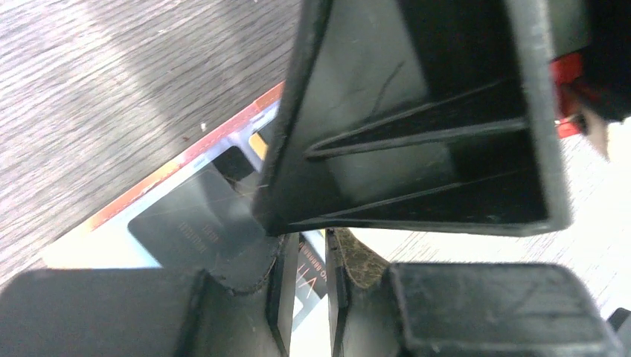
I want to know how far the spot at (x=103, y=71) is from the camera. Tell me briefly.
The spot at (x=103, y=71) sits about 0.124 metres away.
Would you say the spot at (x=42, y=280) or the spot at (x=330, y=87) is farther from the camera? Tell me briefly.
It would be the spot at (x=330, y=87).
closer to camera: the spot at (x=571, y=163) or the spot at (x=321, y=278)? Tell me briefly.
It looks like the spot at (x=321, y=278) is nearer.
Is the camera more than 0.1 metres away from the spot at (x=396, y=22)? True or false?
False.
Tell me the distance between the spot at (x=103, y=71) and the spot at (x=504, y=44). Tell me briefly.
0.136 metres
